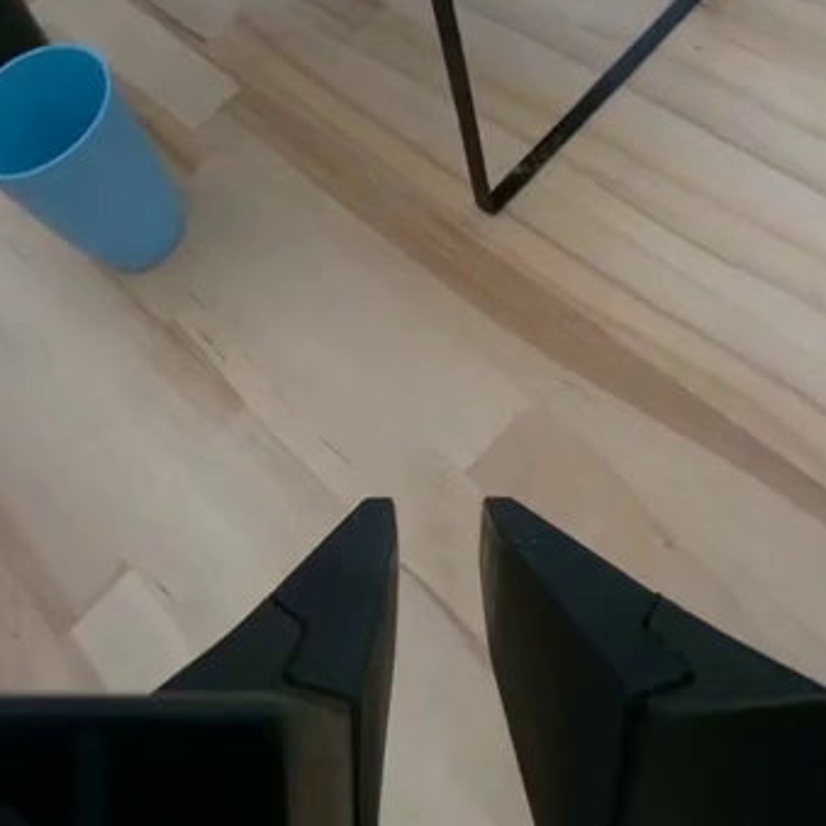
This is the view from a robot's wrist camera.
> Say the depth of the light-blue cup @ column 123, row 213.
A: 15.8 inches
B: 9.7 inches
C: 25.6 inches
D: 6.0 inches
A: 15.8 inches
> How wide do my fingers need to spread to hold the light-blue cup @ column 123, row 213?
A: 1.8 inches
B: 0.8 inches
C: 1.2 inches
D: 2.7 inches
D: 2.7 inches
